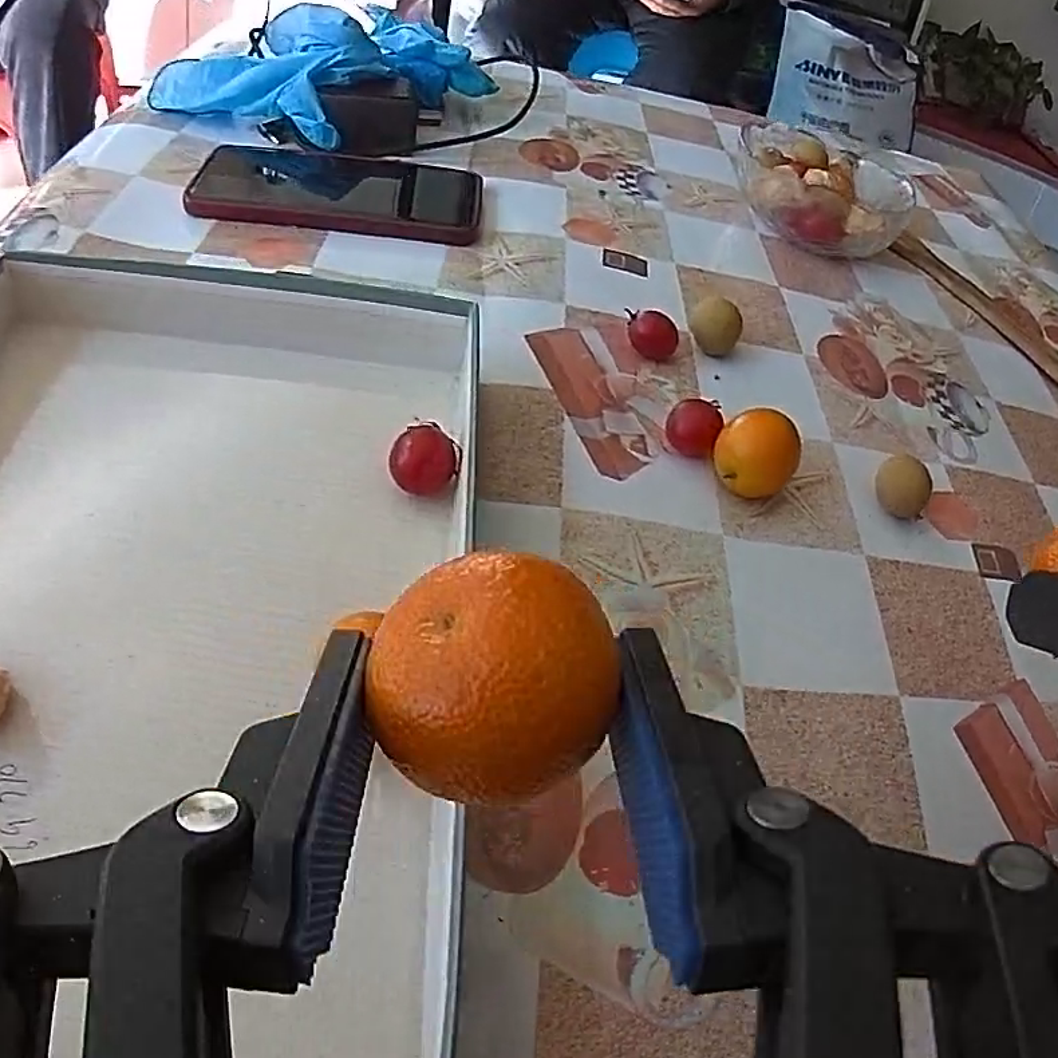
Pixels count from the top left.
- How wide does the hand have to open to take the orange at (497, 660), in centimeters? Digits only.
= 3.4
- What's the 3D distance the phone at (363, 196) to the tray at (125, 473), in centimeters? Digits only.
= 22.3
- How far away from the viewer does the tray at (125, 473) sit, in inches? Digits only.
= 10.8
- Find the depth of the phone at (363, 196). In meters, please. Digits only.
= 0.432
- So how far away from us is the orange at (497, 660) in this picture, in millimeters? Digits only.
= 99
